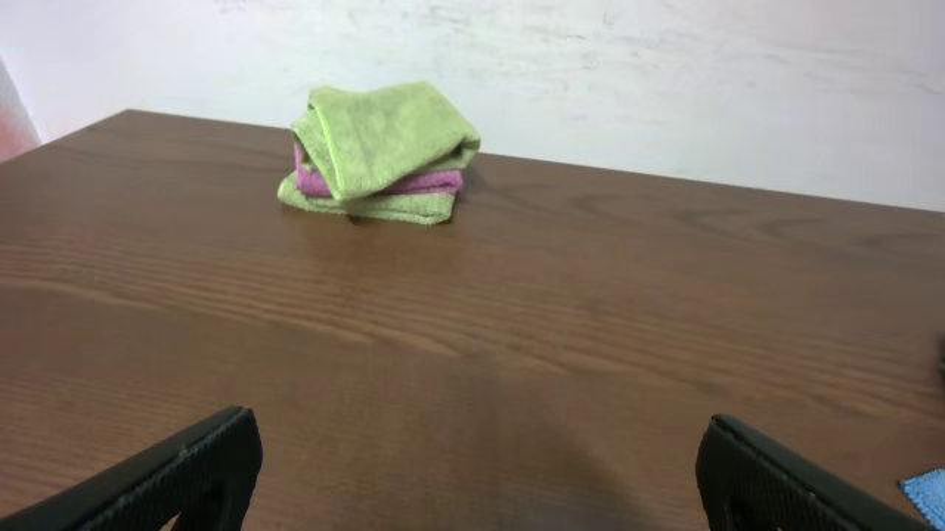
- distance from camera to the green cloth at column 424, row 208 (metres): 0.46
- sideways and up-down fingertip shift to the blue cloth at column 917, row 487 (metres; count right and down as positive): [0.25, 0.16]
- end effector to the blue cloth at column 917, row 487 axial (metres): 0.12
- side offset from the gripper to the green cloth at column 424, row 208 (metres; use signs: + is right): -0.05
